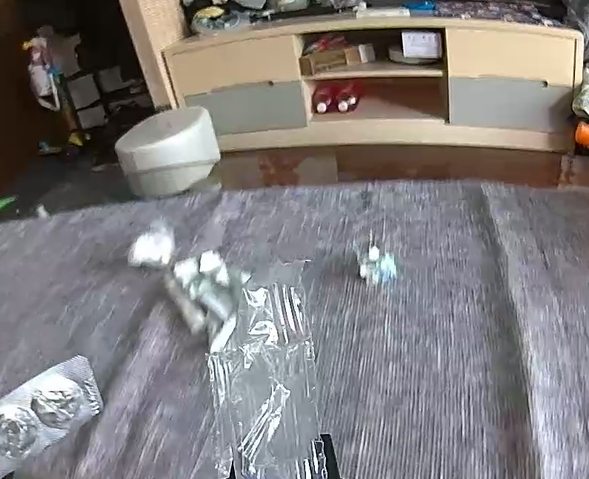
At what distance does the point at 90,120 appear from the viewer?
216.5 cm

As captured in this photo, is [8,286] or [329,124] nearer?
[8,286]

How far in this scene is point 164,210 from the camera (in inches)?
22.41

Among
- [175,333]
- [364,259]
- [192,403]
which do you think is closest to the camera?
[192,403]

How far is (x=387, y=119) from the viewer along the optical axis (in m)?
1.594

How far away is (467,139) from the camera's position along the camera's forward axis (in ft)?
5.053

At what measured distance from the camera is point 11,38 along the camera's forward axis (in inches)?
78.93

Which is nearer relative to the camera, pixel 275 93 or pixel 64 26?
pixel 275 93

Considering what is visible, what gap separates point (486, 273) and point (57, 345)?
1.310 feet

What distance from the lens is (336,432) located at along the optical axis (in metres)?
0.268

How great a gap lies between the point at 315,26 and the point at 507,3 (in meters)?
0.810

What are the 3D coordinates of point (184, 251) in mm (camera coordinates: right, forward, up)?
(-116, 475, -11)

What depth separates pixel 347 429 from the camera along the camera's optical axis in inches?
10.59

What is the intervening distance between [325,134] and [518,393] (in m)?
1.483

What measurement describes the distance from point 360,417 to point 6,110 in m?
2.596

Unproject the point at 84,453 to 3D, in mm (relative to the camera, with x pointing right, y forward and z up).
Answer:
(-152, 276, -147)

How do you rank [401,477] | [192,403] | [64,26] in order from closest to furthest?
[401,477] < [192,403] < [64,26]

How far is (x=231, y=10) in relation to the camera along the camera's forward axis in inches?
65.53

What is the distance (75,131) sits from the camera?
7.115ft

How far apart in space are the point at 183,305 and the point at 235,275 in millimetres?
52

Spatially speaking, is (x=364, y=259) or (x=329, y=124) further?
(x=329, y=124)

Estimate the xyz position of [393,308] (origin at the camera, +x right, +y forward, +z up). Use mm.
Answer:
(79, 356, -54)

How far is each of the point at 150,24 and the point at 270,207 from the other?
134.0cm
